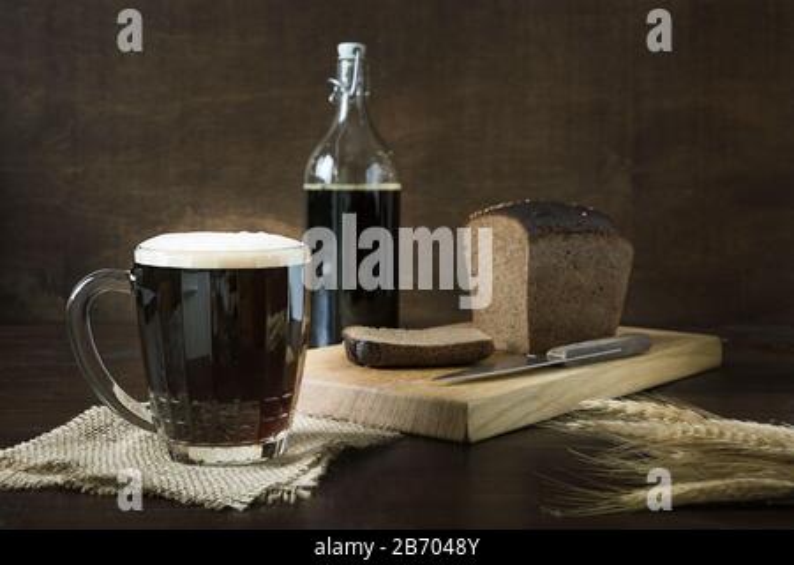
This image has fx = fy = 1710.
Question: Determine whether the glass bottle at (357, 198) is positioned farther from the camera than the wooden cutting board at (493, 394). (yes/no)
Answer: yes

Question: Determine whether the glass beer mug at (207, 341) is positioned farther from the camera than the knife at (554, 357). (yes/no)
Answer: no

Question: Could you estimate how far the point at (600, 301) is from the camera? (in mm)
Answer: 1528mm

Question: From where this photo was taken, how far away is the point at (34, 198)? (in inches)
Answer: 72.1in

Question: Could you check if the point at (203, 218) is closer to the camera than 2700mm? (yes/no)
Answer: yes

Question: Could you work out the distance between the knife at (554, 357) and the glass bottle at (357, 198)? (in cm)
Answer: 27.5cm

